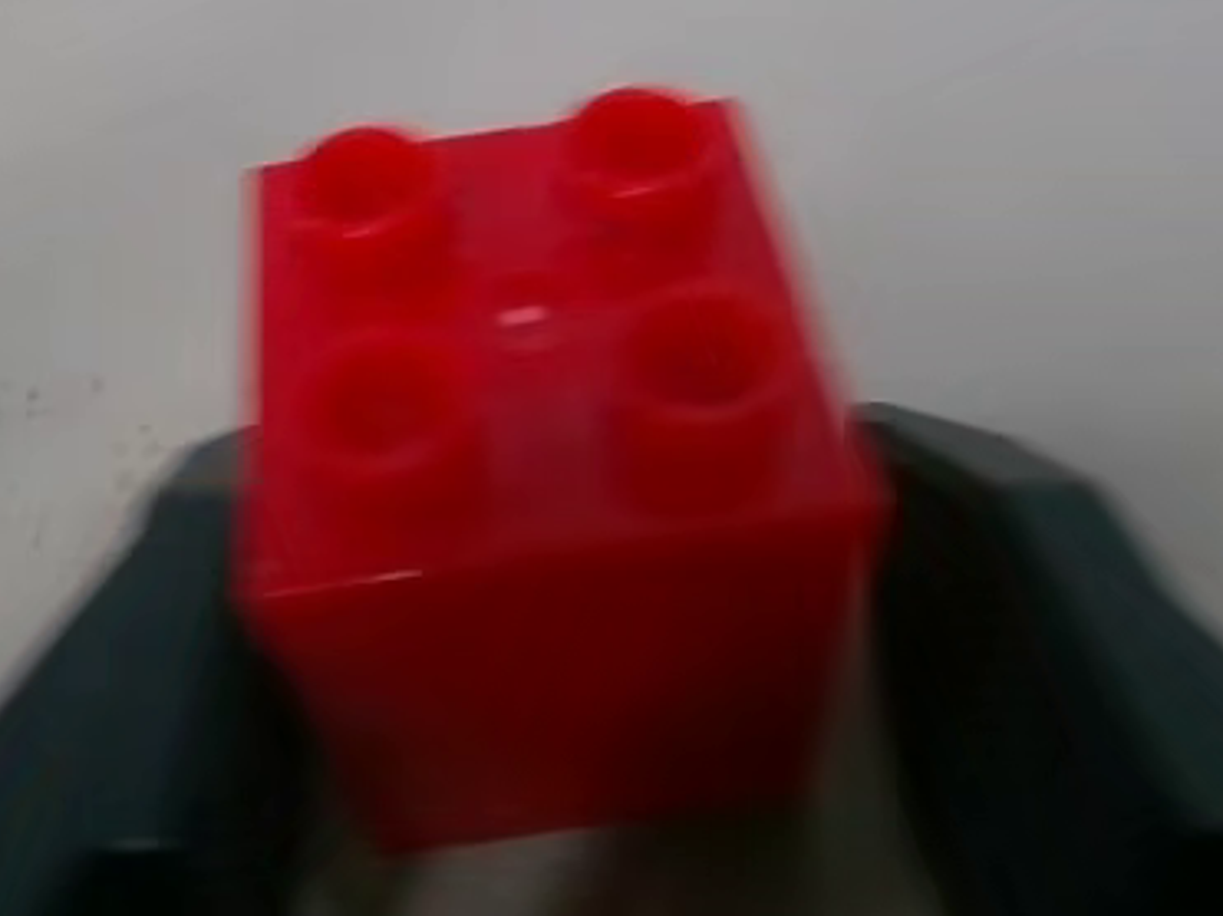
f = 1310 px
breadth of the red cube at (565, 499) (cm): 3.3
